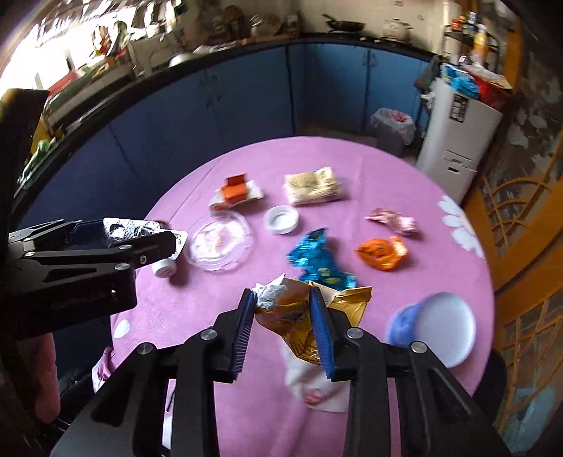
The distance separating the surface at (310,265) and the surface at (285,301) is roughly 0.093 meters.
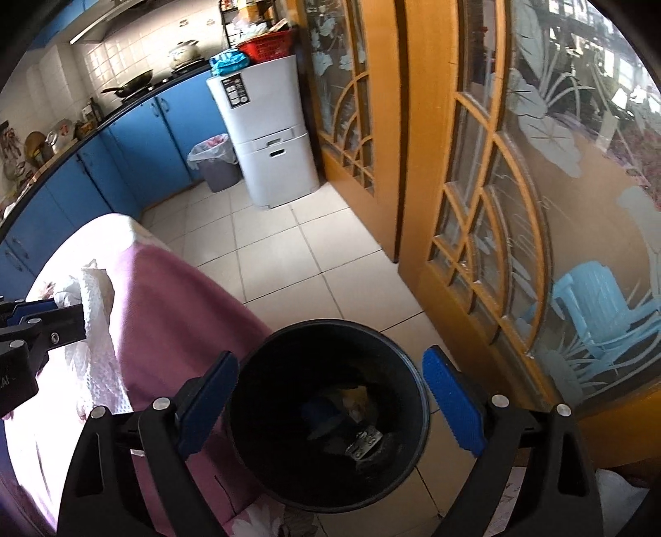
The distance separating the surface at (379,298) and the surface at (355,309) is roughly 0.088 meters.
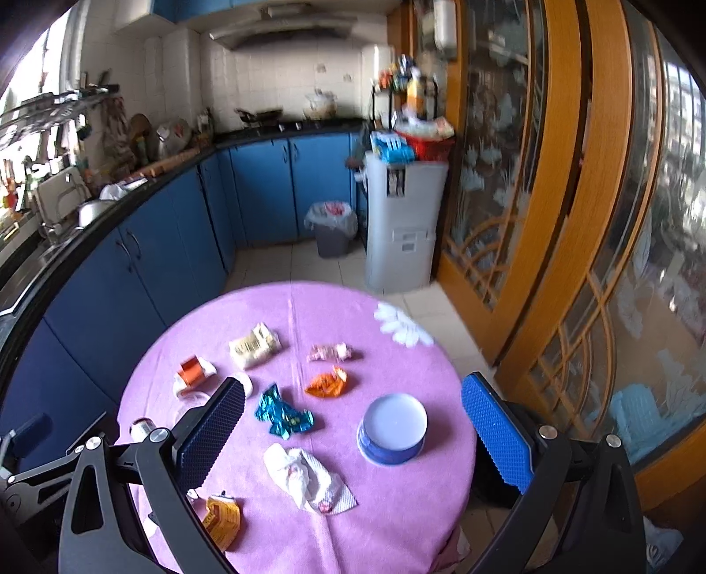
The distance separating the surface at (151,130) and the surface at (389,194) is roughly 1.513 meters.
